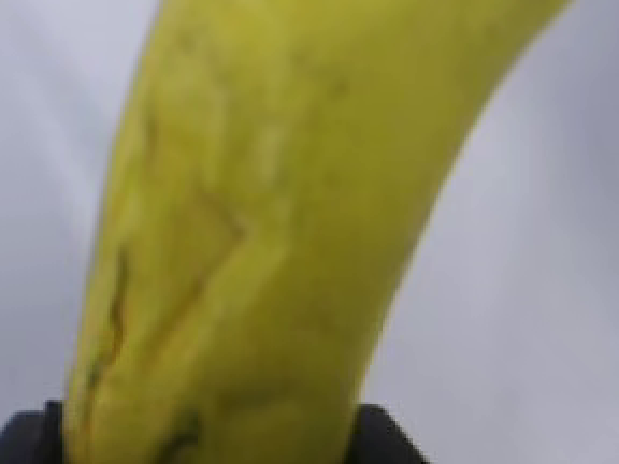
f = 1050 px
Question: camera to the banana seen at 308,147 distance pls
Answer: 3.5 inches

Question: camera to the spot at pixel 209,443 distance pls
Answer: 3.8 inches

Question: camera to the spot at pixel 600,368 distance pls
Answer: 9.2 inches

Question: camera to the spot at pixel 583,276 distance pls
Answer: 9.2 inches

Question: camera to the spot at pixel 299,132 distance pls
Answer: 3.5 inches

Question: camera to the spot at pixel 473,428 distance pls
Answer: 9.4 inches

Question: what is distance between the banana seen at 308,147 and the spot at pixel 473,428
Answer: 6.4 inches

